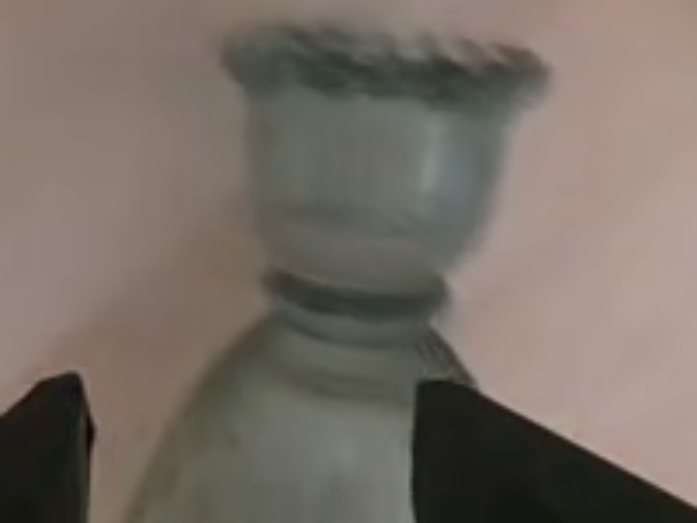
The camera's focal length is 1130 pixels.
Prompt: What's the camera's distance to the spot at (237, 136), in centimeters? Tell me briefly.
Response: The distance from the camera to the spot at (237, 136) is 15.5cm.

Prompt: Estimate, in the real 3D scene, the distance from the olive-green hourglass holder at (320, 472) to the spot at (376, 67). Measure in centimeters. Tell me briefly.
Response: From the olive-green hourglass holder at (320, 472) to the spot at (376, 67) it is 4.7cm.

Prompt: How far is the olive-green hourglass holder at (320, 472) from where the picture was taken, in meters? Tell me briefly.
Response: Seen from the camera, the olive-green hourglass holder at (320, 472) lies at a depth of 0.131m.

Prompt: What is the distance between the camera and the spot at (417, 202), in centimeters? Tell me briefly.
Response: Relative to the camera, the spot at (417, 202) sits at a depth of 12.5cm.

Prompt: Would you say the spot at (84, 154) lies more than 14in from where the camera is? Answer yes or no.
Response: no

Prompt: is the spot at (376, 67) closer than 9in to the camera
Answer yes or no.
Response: yes

